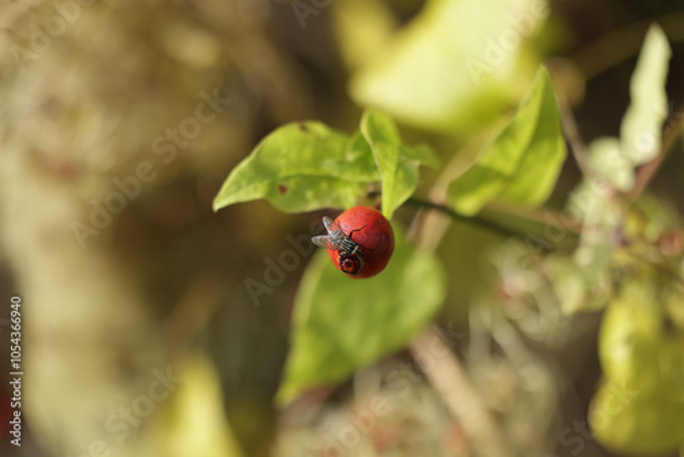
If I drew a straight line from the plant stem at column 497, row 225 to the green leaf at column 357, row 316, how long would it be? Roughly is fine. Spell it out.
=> one inch
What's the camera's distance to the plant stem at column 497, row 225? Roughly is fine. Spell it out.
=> six inches
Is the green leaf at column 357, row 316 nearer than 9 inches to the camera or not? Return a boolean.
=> true
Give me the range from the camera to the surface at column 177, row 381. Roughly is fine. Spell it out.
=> eight inches
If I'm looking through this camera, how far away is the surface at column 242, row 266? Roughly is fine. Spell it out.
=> nine inches
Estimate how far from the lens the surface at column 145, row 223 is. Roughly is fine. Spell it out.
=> eight inches
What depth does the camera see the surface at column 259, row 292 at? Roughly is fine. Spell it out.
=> nine inches
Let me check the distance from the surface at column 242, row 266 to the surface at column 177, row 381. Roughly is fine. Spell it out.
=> one inch
